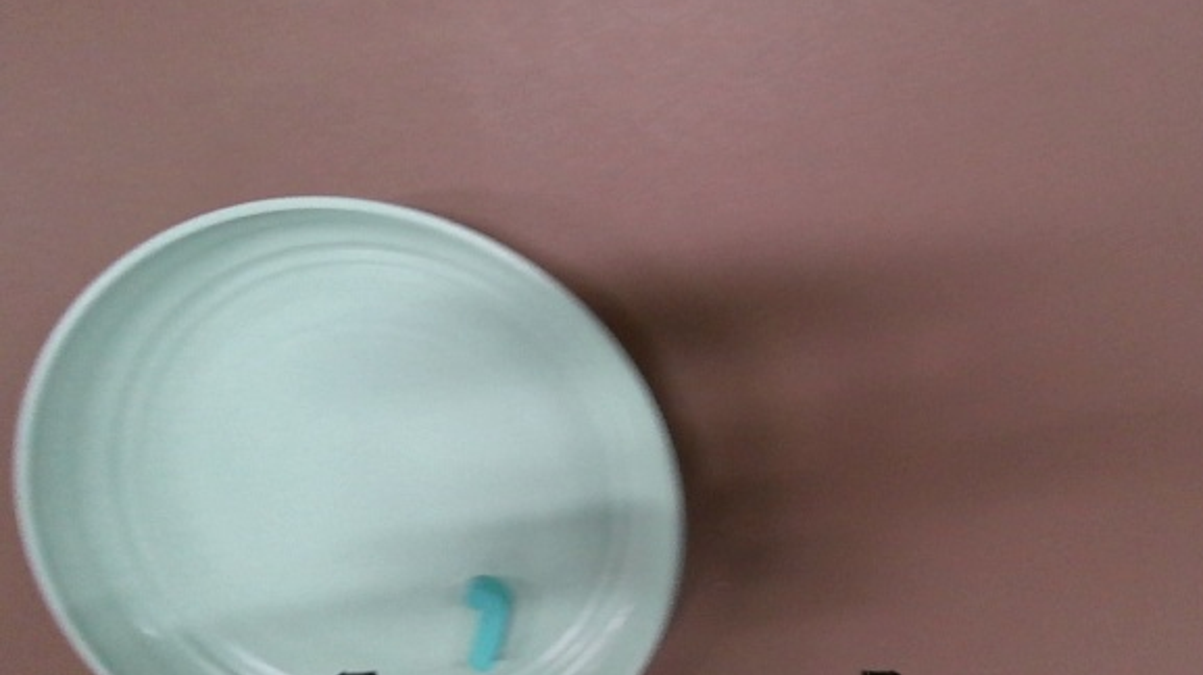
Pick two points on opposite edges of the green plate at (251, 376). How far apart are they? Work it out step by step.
Real size ≈ 19.8 cm
Edges: (18, 426), (683, 565)
Size in the image = √((683 - 18)² + (565 - 426)²) = 679 px
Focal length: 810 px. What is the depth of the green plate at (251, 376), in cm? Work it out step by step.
Depth = focal length · real size / size in the image = 810 · 19.8 / 679 = 23.6 cm
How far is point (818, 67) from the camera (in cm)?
23.6
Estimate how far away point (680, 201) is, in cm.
24.5
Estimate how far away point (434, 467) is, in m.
0.260
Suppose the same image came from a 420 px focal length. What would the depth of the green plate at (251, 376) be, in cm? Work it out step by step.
Depth = focal length · real size / size in the image = 420 · 19.8 / 679 = 12.2 cm
